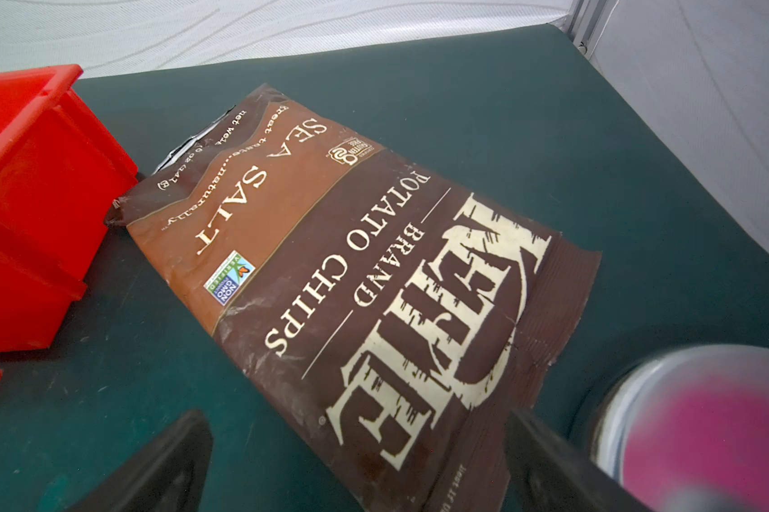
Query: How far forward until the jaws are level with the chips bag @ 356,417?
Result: The chips bag @ 356,417: 30 mm.
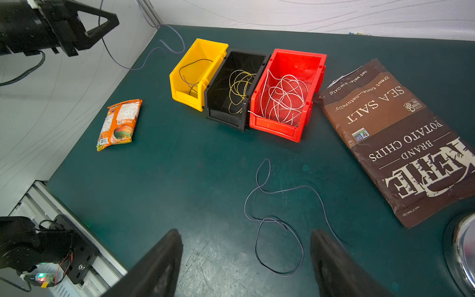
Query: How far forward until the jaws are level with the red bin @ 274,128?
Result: The red bin @ 274,128: 295 mm.
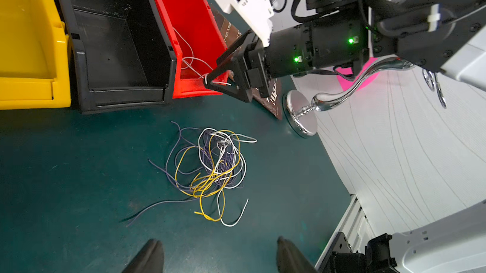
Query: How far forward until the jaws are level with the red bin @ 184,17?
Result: The red bin @ 184,17: 398 mm.
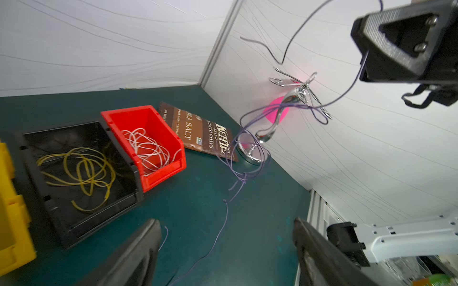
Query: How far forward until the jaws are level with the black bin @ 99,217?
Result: The black bin @ 99,217: 114 mm.
